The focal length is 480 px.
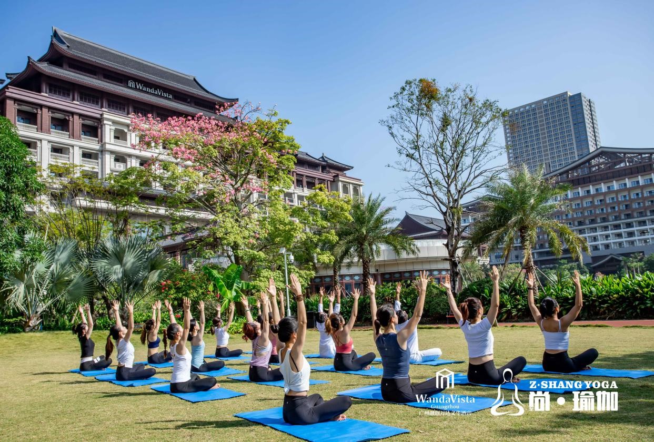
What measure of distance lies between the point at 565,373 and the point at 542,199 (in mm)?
16785

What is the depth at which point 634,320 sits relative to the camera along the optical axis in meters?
19.5

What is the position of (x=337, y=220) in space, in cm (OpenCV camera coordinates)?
(62, -3, 2802)

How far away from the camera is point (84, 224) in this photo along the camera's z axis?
28469mm

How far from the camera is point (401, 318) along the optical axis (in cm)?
962

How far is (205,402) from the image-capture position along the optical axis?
24.6 ft

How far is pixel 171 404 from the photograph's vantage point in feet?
24.7

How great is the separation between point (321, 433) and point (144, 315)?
22.2 meters

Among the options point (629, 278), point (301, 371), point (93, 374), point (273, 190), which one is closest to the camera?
point (301, 371)

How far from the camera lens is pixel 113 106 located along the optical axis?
4662 cm

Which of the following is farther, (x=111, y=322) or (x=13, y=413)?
(x=111, y=322)

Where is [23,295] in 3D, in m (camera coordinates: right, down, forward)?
(-13.24, 3.23, 20.81)

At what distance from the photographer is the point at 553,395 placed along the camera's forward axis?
21.3ft

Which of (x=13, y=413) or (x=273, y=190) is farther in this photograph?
(x=273, y=190)

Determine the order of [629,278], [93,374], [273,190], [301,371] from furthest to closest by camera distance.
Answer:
[273,190]
[629,278]
[93,374]
[301,371]

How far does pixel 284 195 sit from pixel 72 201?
3587 cm

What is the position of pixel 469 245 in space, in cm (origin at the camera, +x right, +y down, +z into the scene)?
(745, 130, 2503)

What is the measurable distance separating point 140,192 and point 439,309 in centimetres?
1680

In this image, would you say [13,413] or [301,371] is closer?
[301,371]

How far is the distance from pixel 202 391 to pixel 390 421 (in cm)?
389

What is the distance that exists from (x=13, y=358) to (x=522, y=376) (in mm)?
17003

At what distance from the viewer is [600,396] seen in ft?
19.9

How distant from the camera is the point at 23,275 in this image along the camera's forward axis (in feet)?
67.8
